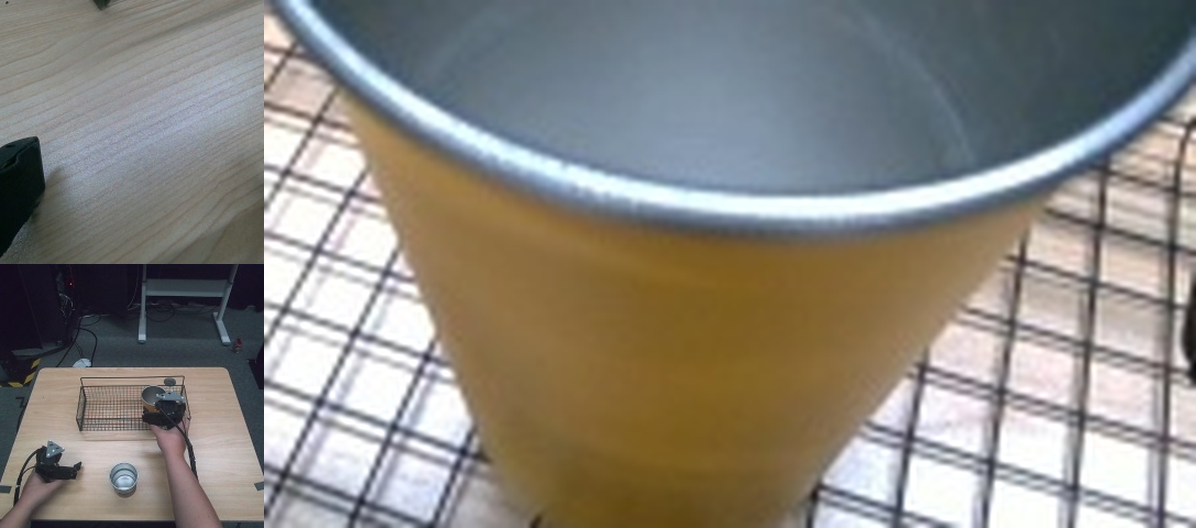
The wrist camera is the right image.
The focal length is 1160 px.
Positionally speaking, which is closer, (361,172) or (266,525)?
(266,525)

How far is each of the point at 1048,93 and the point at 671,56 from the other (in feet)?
0.179

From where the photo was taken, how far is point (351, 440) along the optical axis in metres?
0.183

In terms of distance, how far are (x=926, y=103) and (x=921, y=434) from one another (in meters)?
0.066

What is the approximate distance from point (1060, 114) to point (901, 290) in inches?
1.63

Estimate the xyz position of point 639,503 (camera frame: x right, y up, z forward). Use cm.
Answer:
(-1.2, -2.9, 14.7)

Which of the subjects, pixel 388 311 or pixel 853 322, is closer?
pixel 853 322

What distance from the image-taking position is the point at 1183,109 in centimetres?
23.7

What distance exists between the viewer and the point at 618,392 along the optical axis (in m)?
0.108

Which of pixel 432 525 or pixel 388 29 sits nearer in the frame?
pixel 388 29

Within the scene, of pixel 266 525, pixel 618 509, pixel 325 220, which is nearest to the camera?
pixel 618 509

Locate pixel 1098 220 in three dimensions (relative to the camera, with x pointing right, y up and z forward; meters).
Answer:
(0.066, 0.008, 0.220)

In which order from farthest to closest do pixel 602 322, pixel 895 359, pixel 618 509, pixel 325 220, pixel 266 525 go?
pixel 325 220 → pixel 266 525 → pixel 618 509 → pixel 895 359 → pixel 602 322

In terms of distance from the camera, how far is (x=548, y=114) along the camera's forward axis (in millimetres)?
156

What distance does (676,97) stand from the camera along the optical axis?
160 millimetres

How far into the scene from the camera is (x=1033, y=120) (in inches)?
5.08

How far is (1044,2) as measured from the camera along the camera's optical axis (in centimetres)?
12.7

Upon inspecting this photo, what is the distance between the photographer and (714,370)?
3.96 inches

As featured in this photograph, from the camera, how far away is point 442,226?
0.302ft

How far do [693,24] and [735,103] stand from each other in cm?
1.3

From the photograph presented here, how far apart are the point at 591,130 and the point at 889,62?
41 millimetres

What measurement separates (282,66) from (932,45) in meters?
0.134

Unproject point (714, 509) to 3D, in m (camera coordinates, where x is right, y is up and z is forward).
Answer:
(-0.002, -0.030, 0.148)
